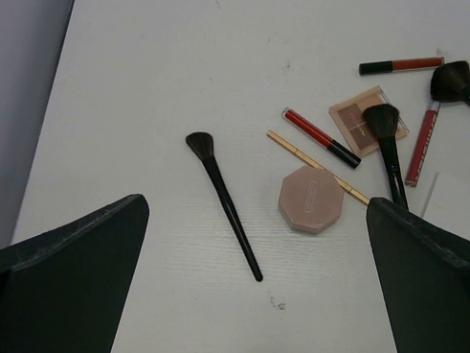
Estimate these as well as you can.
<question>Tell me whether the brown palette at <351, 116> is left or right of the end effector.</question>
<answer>right</answer>
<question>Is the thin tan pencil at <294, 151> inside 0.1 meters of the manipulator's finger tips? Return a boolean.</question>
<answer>False</answer>
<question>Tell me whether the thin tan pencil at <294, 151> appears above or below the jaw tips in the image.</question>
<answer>Above</answer>
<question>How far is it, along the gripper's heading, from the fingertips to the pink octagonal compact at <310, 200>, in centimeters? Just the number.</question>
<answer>12.4</answer>
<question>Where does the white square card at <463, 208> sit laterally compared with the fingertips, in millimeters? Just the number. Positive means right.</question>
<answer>210</answer>
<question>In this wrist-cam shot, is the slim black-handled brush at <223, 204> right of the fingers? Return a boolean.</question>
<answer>False</answer>
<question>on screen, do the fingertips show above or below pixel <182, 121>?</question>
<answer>Below</answer>
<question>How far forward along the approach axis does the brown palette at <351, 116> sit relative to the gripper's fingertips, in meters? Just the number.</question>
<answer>0.227</answer>
